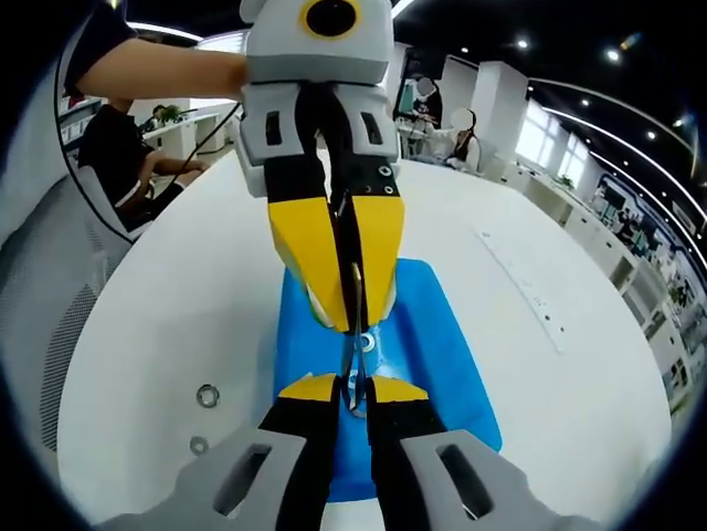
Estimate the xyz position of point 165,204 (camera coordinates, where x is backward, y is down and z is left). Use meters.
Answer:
(-0.605, -0.239, 0.679)

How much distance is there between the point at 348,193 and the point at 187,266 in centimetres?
23.8

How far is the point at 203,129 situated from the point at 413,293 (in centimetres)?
428.9

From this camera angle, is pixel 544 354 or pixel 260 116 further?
pixel 544 354

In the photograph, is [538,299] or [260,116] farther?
[538,299]

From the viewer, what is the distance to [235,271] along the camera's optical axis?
23.0 cm

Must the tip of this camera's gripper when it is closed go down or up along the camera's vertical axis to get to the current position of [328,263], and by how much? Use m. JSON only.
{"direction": "up", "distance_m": 0.064}

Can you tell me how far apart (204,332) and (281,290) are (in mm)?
86

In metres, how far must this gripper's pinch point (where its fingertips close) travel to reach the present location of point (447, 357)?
0.068

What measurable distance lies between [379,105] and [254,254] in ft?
0.697

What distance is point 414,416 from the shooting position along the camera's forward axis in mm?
70

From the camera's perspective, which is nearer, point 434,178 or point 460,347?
point 460,347

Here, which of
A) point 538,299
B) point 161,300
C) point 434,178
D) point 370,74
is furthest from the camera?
point 434,178

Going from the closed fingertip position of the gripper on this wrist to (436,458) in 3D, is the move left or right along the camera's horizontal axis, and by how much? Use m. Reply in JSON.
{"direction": "right", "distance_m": 0.018}

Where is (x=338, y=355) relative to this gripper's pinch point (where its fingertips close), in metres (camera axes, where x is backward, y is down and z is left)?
(-0.051, 0.005, 0.017)

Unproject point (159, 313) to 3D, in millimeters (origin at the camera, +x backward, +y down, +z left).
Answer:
(-168, 42, 193)

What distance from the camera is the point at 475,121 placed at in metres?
1.533

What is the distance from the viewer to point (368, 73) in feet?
0.318

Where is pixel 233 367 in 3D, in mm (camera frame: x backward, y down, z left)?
(-153, 75, 94)

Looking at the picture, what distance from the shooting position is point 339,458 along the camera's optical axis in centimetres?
11.6

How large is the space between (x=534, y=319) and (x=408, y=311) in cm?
19.2

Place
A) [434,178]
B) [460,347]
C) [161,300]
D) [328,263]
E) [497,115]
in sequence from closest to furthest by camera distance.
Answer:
[328,263] → [460,347] → [161,300] → [434,178] → [497,115]

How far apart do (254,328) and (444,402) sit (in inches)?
6.47

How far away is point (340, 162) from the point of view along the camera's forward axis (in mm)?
90

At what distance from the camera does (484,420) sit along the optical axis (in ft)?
0.336

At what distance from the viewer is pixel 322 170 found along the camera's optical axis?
8.3 centimetres

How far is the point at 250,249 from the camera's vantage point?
0.262 m
